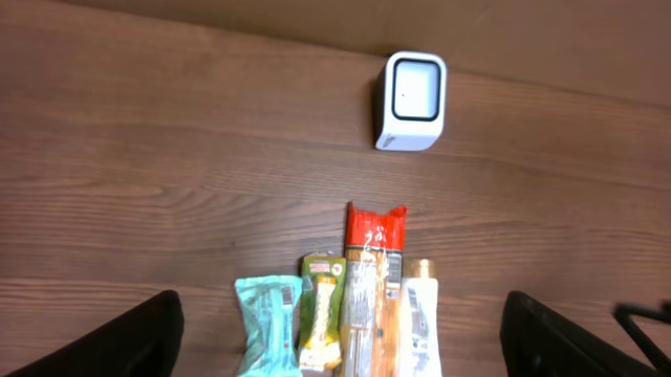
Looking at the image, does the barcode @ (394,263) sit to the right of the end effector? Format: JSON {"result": true}
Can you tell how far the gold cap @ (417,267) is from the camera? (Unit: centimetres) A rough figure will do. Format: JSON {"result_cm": 45}
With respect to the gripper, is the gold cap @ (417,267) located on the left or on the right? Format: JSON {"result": "right"}
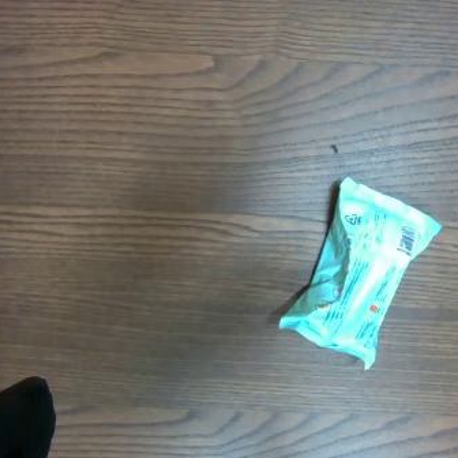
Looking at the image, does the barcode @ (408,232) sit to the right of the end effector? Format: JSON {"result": true}
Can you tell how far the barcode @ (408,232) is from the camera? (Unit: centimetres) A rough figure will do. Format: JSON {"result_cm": 33}
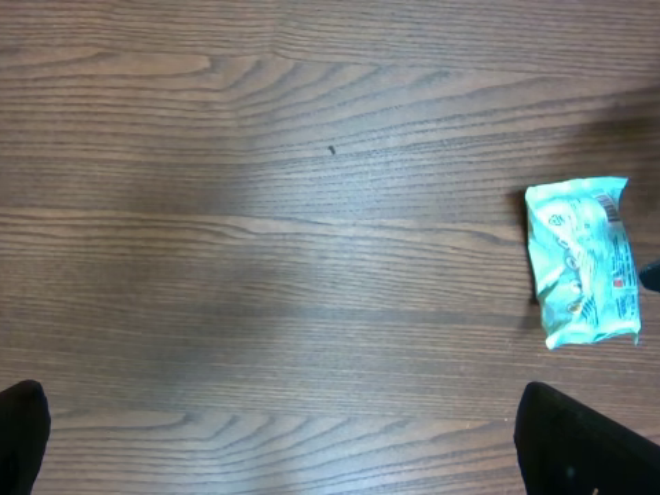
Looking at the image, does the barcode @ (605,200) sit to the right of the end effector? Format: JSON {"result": true}
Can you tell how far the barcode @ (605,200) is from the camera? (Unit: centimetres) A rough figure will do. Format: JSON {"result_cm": 33}
